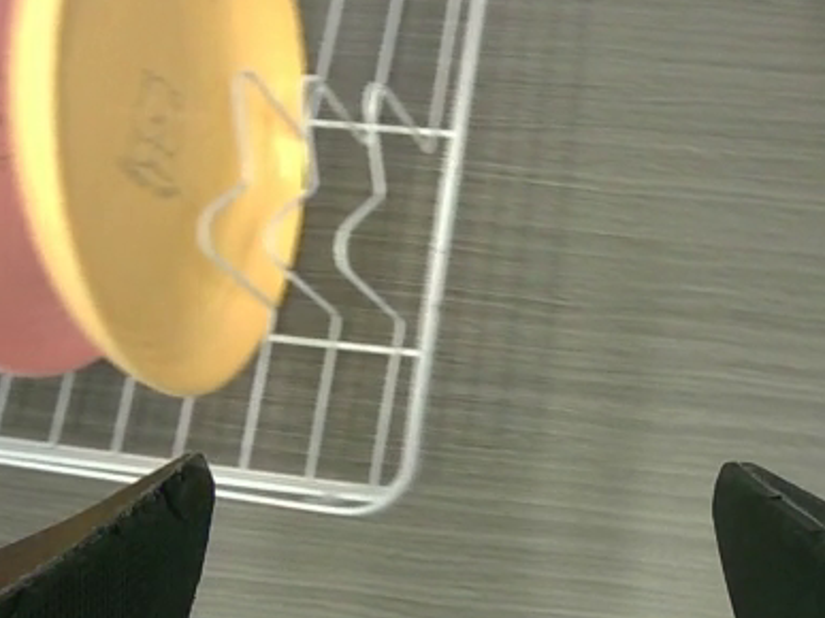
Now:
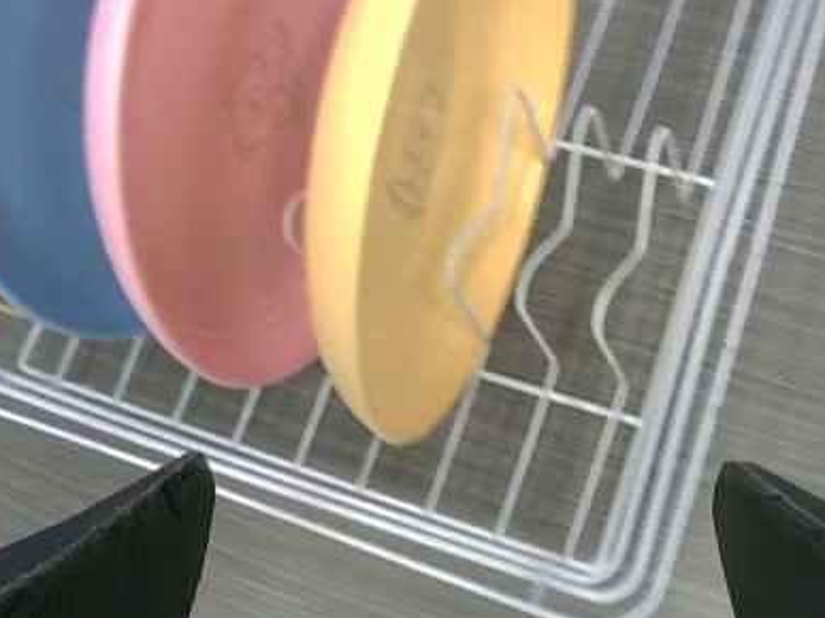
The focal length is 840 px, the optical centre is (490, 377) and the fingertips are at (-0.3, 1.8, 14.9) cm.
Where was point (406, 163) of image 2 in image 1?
[141, 145]
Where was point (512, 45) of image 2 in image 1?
[235, 34]
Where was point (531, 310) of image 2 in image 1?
[307, 274]
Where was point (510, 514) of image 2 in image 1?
[316, 461]
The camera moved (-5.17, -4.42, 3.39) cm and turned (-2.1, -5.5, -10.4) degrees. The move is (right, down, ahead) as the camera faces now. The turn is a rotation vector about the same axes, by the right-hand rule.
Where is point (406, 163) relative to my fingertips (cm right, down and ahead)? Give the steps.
Same point in image 1: (141, 145)
Lens distortion: small
Corrected for the turn = (141, 145) rotated by (2.1, 5.5, 10.4) degrees = (277, 69)
Parallax in x = 277 − 406 = -129 px
Pixels from centre = 277 − 490 = -213 px
Depth = (focal length × move right − pixels from centre × move ahead) ÷ parallax = (840 × (-5.17) − (-213) × 3.39) ÷ (-129) = (-4342.8 − (-722.07)) ÷ (-129) = -3620.73 ÷ (-129) = 28.1 cm
Right of the camera = (x − centre x) × depth ÷ focal length = (406 − 490) × 28.1 ÷ 840 = -2.8 cm
Down from the camera = (y − centre y) × depth ÷ focal length = (163 − 377) × 28.1 ÷ 840 = -7.2 cm
Offset = (right, down, depth) − fingertips = (-2.8, -7.2, 28.1) − (-0.3, 1.8, 14.9) = (-2.5, -9.0, 13.2) cm
Between the fingers? no
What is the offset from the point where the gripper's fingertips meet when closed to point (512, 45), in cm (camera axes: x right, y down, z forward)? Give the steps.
Same point in image 1: (235, 34)
Lens distortion: small
Corrected for the turn = (235, 34) rotated by (2.1, 5.5, 10.4) degrees = (385, -28)
Parallax in x = 385 − 512 = -127 px
Pixels from centre = 385 − 490 = -105 px
Depth = (focal length × move right − pixels from centre × move ahead) ÷ parallax = (840 × (-5.17) − (-105) × 3.39) ÷ (-127) = (-4342.8 − (-355.95)) ÷ (-127) = -3986.85 ÷ (-127) = 31.4 cm
Right of the camera = (x − centre x) × depth ÷ focal length = (512 − 490) × 31.4 ÷ 840 = 0.8 cm
Down from the camera = (y − centre y) × depth ÷ focal length = (45 − 377) × 31.4 ÷ 840 = -12.4 cm
Offset = (right, down, depth) − fingertips = (0.8, -12.4, 31.4) − (-0.3, 1.8, 14.9) = (1.1, -14.2, 16.5) cm
Between the fingers? no
